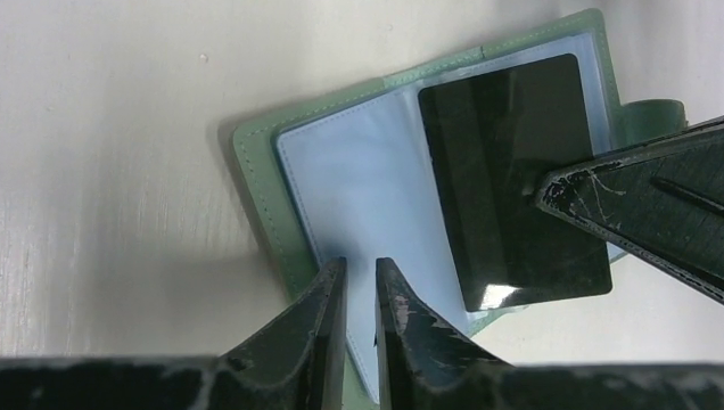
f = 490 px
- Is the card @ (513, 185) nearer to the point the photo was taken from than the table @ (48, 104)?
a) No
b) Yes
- a
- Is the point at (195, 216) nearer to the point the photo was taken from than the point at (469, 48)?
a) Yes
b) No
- a
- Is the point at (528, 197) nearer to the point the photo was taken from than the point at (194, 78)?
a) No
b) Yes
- a
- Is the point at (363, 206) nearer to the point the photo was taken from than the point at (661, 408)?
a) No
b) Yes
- a
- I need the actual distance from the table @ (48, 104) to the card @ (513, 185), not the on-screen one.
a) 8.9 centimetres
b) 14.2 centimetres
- b
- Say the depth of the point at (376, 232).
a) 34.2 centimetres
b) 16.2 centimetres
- b
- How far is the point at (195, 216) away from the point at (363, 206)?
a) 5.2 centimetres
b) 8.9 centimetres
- a
